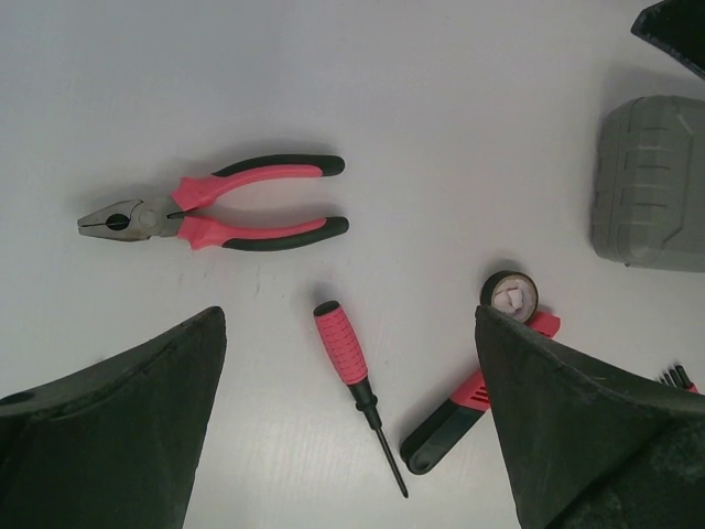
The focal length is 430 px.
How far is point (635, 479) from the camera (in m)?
0.07
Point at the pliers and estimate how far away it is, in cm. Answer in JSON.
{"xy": [138, 219], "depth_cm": 25.0}
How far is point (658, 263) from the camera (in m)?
0.31
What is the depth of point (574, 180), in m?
0.33
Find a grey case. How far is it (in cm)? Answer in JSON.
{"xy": [650, 186], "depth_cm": 29.8}
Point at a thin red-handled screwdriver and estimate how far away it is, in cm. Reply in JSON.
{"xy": [342, 344], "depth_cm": 28.0}
